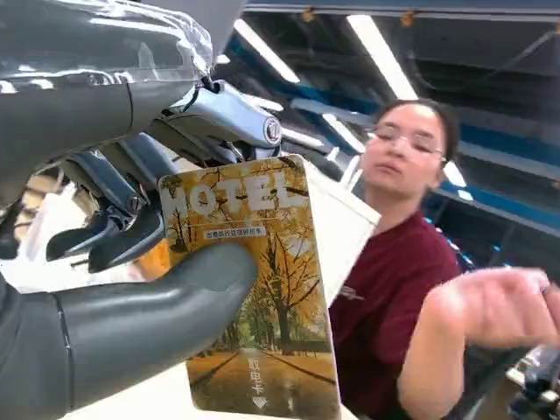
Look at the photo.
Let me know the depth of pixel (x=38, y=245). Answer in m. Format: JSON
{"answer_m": 0.403}
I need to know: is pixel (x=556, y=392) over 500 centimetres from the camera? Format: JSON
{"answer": false}
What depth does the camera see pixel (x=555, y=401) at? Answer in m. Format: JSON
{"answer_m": 2.164}
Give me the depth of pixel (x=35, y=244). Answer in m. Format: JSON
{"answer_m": 0.403}
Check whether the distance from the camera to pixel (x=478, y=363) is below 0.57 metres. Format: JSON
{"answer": false}
